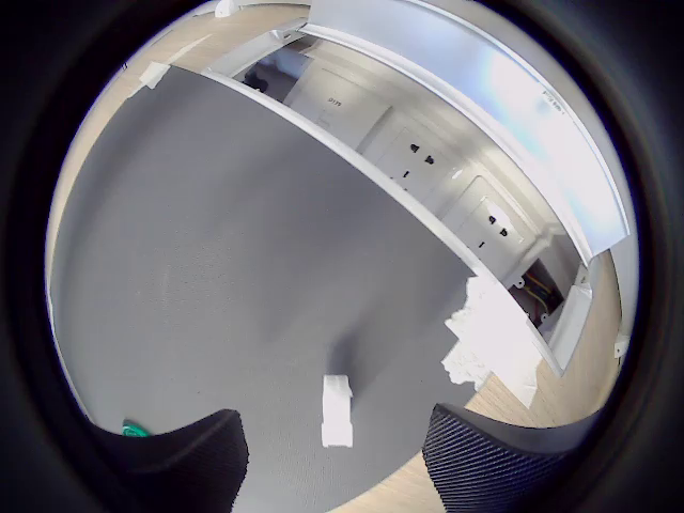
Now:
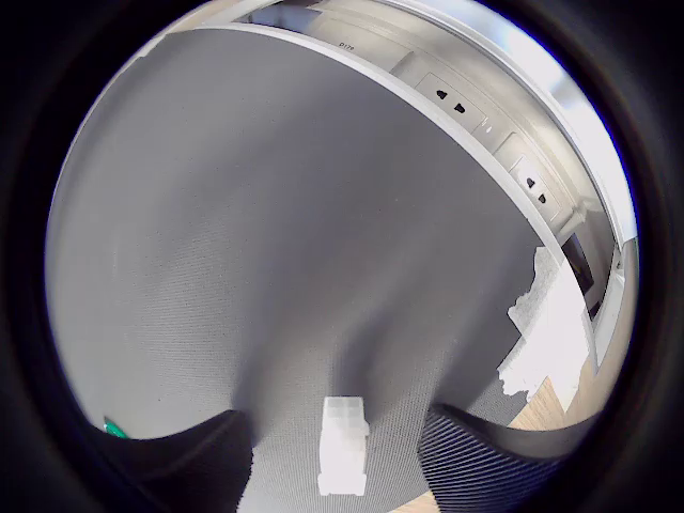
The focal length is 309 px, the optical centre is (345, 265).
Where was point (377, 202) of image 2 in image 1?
[354, 257]
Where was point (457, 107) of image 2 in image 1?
[428, 159]
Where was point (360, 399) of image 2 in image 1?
[346, 376]
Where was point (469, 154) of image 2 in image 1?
[417, 218]
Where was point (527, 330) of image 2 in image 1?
[463, 336]
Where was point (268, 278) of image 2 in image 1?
[288, 303]
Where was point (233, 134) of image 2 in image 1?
[259, 207]
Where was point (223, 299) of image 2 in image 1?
[259, 317]
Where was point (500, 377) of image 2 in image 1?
[445, 369]
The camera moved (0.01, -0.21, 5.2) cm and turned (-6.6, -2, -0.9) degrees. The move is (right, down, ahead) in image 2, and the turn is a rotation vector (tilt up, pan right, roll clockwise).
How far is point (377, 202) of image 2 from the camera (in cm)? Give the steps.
Same point in image 1: (354, 257)
Lens distortion: small
Without the rotation = (354, 257) rotated by (6.6, 2, 0.9) degrees = (365, 221)
Shift in y = 221 - 202 = 19 px
Pixels from centre = 221 - 265 = -44 px
Depth = (focal length * move down - pixels from centre * move ahead) / shift = (309 * (-0.21) - (-44) * 5.2) / 19 = (-64.89 - (-228.8)) / 19 = 163.91 / 19 = 8.6 cm
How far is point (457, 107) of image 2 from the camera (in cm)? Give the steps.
Same point in image 1: (428, 159)
Lens distortion: too large to triangulate
Depth by eye ~ 17.0 cm
